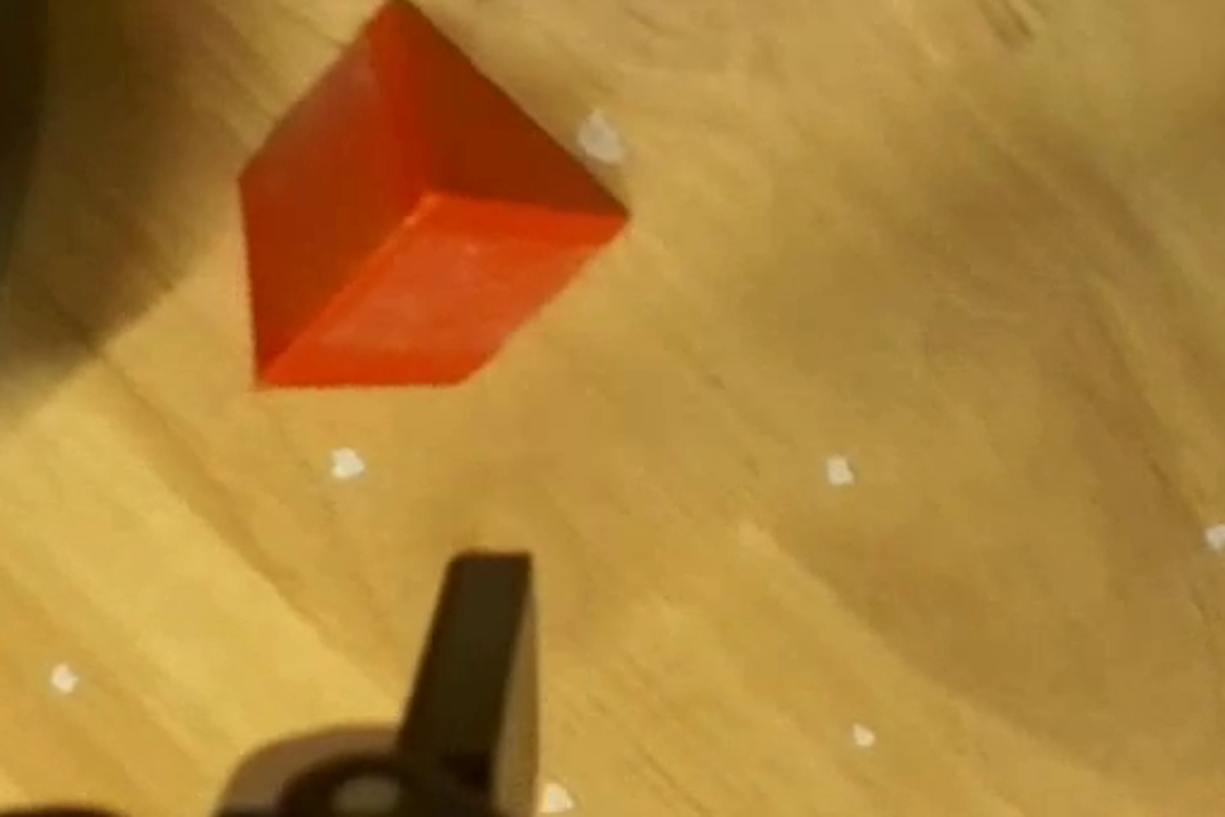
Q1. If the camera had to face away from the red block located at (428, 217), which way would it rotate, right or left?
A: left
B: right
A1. B

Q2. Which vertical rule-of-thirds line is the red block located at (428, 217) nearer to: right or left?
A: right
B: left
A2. B

